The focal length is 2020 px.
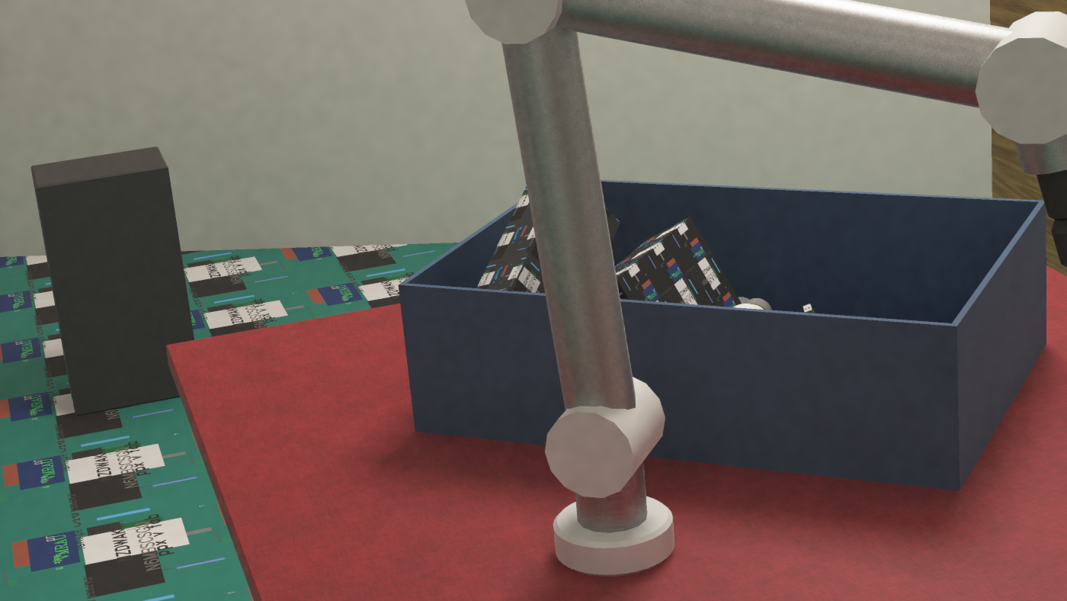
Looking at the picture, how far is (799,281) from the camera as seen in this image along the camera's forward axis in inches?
93.82

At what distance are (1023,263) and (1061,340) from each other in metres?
0.186

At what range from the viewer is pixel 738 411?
2.024 meters

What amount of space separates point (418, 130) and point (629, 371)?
3.376 m

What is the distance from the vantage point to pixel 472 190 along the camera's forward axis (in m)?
5.172

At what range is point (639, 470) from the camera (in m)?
1.848

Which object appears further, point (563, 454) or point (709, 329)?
point (709, 329)

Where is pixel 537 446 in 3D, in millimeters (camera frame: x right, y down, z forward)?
(4, 155, 2138)

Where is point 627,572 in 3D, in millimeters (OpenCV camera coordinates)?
(86, 248, 1839)

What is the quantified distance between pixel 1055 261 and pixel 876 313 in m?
1.342

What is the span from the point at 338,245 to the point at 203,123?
0.472 metres

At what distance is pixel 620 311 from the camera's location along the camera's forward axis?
5.924 feet

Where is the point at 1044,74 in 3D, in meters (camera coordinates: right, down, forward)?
(0.391, -0.173, 1.543)

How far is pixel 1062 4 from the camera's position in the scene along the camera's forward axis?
3408 mm

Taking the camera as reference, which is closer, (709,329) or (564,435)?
(564,435)

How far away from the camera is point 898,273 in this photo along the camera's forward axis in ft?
7.633

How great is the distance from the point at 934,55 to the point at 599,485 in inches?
19.67

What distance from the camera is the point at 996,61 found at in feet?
5.093

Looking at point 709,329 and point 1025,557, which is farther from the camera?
point 709,329

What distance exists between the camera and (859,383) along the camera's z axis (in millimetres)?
1956

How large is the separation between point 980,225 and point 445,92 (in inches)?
116.27
